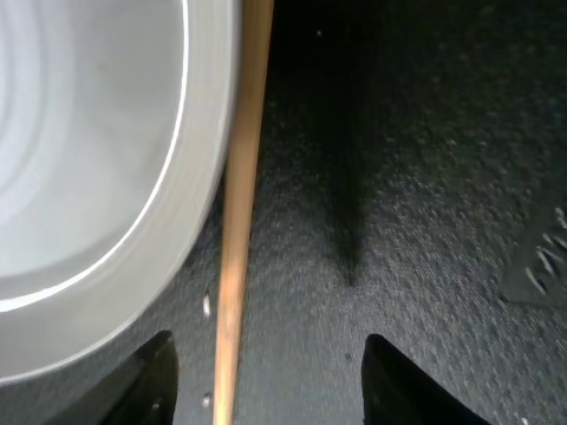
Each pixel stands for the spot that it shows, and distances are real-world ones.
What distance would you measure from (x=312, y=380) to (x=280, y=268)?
0.148 feet

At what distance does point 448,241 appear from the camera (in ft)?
0.324

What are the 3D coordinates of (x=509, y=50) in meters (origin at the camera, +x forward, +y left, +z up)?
(0.078, -0.045, 0.032)

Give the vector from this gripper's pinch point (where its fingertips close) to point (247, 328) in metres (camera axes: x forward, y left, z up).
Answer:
(0.020, 0.006, 0.000)

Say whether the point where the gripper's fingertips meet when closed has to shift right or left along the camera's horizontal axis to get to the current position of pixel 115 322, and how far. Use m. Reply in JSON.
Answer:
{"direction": "left", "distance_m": 0.039}

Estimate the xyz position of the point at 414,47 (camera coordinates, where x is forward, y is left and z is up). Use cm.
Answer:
(7.8, -2.6, 3.3)

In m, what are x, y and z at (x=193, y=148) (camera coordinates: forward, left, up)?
(0.086, 0.021, 0.015)

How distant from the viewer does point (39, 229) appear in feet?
0.317

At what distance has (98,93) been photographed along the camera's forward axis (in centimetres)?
8.0

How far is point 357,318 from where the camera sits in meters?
0.111

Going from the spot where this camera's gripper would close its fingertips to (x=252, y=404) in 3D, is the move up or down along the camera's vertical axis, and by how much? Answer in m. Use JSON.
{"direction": "down", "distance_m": 0.031}

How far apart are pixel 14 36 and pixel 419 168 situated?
3.62 inches

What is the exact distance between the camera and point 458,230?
0.097 m

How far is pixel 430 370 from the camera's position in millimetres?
120

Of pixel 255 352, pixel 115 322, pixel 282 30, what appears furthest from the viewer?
pixel 255 352

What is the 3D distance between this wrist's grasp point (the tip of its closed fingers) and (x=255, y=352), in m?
0.026

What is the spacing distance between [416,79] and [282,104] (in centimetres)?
2.8

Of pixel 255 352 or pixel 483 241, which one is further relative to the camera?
pixel 255 352

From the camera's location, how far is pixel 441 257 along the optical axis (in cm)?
10.1

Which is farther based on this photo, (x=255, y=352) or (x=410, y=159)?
(x=255, y=352)

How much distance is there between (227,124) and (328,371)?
8.3cm

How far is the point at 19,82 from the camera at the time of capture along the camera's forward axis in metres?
0.080

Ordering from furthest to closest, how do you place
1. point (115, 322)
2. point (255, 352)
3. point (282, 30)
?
point (255, 352) > point (115, 322) > point (282, 30)

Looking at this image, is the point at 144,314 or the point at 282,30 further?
the point at 144,314

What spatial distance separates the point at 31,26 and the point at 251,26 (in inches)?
1.77

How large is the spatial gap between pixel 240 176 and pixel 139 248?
0.033 m

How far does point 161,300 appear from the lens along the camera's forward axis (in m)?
0.111
